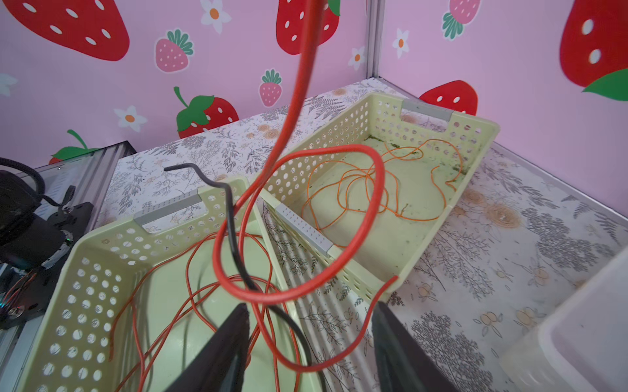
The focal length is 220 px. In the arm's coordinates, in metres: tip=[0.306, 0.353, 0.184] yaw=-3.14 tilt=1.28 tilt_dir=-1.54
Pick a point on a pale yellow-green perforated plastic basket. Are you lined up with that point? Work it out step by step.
Pale yellow-green perforated plastic basket: at (116, 252)
Spot straight below the gripper: (322, 381)
Gap right in the picture ≈ -0.259 m
Gap up in the picture ≈ 0.121 m
Picture right, in the arm's axes = (cos(yaw), sin(yaw)) = (cos(-3.14), sin(-3.14)) = (-1.000, -0.002)
Picture up, in the arm's axes = (-sin(yaw), cos(yaw)) = (0.002, -1.000)
Move = gap right × picture right + gap up × picture up = -0.259 × (-1.000, -0.002) + 0.121 × (0.002, -1.000) = (0.259, -0.120) m
Target = tip + move = (0.306, 0.353) + (0.259, -0.120) = (0.565, 0.233) m
Length of the move = √(0.259² + (-0.120)²) = 0.285 m
Lined up (within 0.02 m)? 0.285 ≥ 0.02, so no
